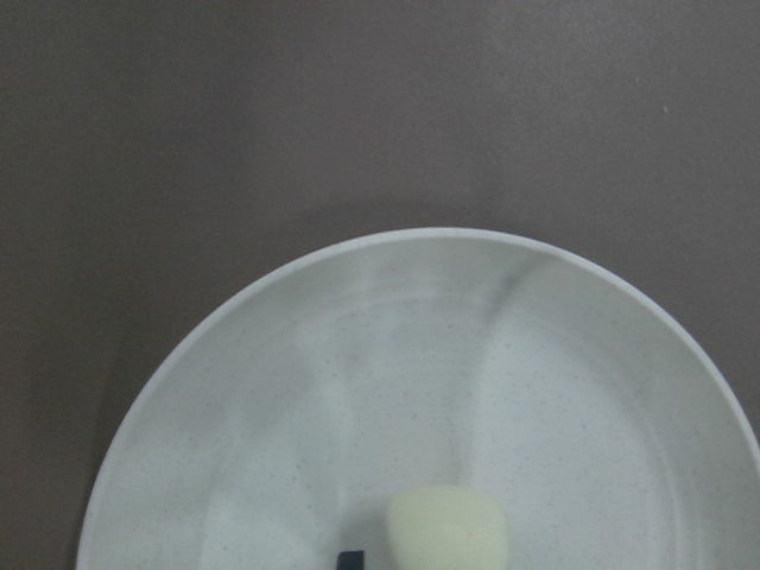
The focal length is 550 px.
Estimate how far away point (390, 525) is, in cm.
17.4
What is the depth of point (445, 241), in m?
0.157
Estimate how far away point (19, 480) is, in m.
0.167
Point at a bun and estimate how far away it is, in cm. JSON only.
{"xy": [448, 532], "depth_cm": 17.5}
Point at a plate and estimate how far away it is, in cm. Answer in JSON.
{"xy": [415, 321], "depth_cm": 17.7}
